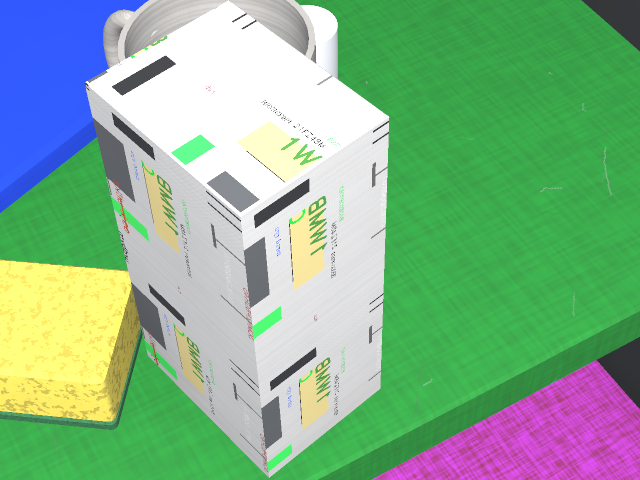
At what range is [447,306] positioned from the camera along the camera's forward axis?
1.896 ft

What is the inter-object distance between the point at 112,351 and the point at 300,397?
3.42 inches

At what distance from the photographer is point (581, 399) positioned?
4.079 feet

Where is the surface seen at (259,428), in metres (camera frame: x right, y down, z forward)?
(-0.025, 0.078, 0.492)

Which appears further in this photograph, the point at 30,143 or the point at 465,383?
the point at 30,143

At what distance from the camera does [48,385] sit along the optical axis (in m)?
0.513

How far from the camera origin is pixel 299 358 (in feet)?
1.553

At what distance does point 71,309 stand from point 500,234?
8.62 inches

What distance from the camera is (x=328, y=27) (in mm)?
651

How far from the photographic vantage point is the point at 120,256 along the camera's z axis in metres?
0.602

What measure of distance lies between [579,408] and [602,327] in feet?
2.275

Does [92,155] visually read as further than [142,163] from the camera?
Yes

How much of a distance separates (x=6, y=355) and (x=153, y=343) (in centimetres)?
6.6

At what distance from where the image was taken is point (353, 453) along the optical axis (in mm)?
527

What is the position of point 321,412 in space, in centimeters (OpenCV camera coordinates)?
(0.1, 7.5, 51.8)

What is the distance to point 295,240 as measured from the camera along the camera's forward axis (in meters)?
0.419

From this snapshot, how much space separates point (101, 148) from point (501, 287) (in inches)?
8.83

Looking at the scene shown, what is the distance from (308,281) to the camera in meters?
0.442

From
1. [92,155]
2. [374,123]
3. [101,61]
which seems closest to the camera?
[374,123]

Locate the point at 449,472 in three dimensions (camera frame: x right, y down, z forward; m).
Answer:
(0.130, 0.233, 1.192)

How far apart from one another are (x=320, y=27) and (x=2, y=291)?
0.230 metres

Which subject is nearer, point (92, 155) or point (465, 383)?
point (465, 383)

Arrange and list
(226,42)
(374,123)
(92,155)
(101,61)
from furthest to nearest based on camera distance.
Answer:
(101,61) > (92,155) > (226,42) > (374,123)
